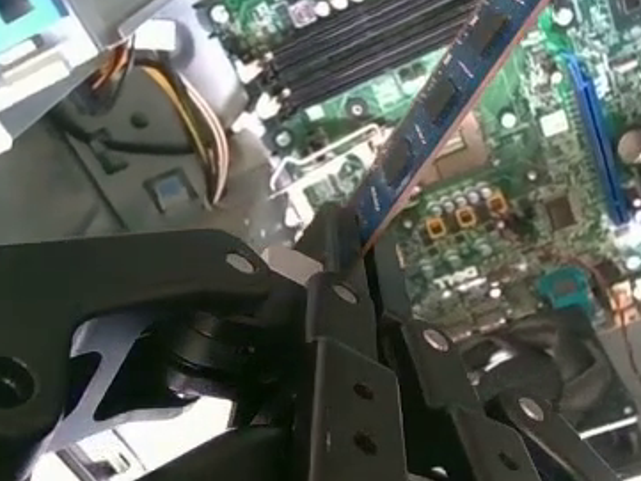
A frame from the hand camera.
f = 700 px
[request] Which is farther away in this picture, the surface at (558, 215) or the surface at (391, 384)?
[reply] The surface at (558, 215).
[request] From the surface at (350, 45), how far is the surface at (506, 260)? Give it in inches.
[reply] 6.3 inches.
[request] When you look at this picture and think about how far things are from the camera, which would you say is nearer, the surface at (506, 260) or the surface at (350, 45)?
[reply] The surface at (350, 45).
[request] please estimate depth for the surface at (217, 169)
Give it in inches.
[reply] 15.3 inches.
